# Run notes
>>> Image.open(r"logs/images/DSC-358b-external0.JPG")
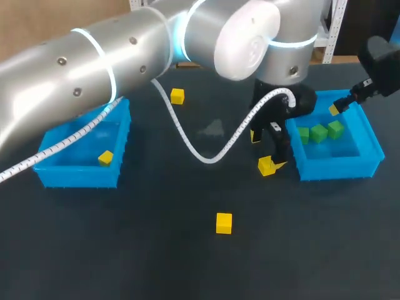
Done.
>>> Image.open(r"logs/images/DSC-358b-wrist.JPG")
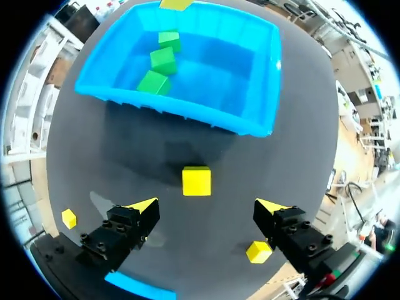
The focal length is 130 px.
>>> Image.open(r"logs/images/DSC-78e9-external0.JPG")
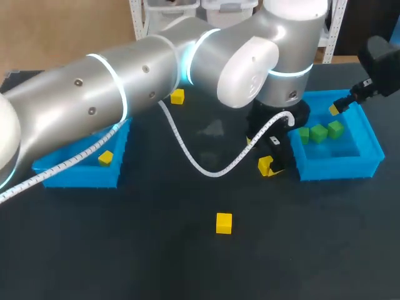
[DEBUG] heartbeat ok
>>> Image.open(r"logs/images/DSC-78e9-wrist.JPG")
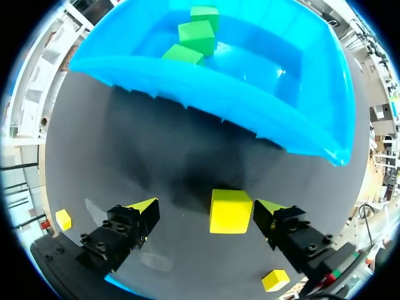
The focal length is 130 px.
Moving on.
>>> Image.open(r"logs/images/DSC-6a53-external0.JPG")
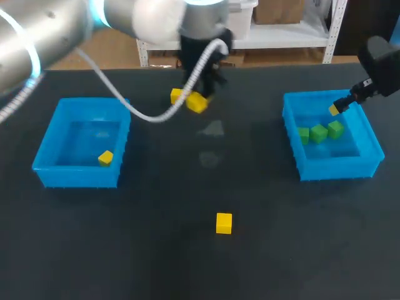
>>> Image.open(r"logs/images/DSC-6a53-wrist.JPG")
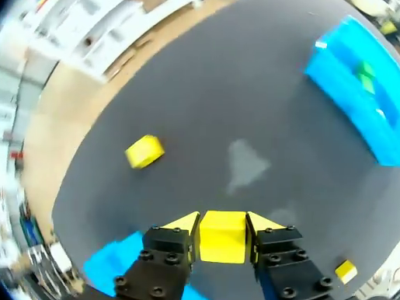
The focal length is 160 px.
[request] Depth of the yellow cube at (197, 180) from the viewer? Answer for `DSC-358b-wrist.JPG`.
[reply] 14.1cm.
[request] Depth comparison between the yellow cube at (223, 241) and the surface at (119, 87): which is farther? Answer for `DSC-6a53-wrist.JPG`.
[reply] The surface at (119, 87).
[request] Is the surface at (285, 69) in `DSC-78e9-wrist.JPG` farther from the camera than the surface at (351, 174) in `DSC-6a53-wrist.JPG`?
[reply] Nope.
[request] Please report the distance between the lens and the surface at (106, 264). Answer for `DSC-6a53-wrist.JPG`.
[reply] 17.4cm.
